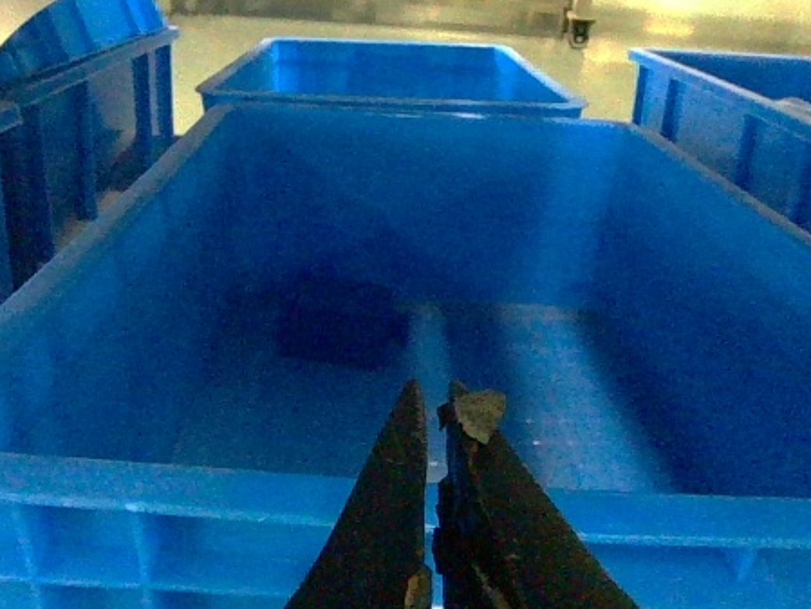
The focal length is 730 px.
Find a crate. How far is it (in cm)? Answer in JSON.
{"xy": [389, 74], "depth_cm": 96.9}
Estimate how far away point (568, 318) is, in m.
0.568
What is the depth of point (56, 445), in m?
0.243
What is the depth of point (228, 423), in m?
0.440
